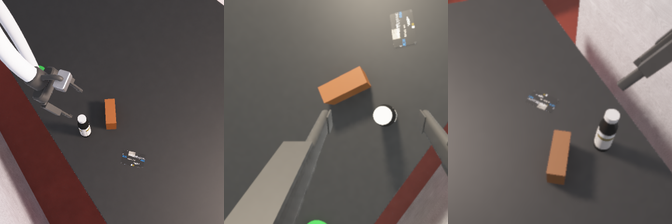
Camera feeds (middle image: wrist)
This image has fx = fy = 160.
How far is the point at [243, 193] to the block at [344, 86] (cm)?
The 3D distance between the point at [243, 193] and the block at [344, 86] comes to 44.8 cm.
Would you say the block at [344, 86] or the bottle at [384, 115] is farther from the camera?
From the camera's viewpoint, the farther of the block at [344, 86] and the bottle at [384, 115] is the block.
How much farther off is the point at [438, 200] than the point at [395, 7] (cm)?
How much farther the point at [438, 200] is than the point at [395, 7] from the camera: 29.1 cm.
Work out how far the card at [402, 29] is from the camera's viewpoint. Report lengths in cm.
The card at [402, 29] appears at a camera distance of 36.3 cm.
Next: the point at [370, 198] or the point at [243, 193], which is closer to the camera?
Of the point at [370, 198] and the point at [243, 193], the camera is closer to the point at [370, 198].
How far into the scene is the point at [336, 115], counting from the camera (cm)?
From the lens, the point at [336, 115] is about 42.6 cm away.
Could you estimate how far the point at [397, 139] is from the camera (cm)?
Along the camera's viewing axis, the point at [397, 139] is 36.3 cm out.
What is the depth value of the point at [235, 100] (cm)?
Relative to the camera, the point at [235, 100] sits at a depth of 55.6 cm.
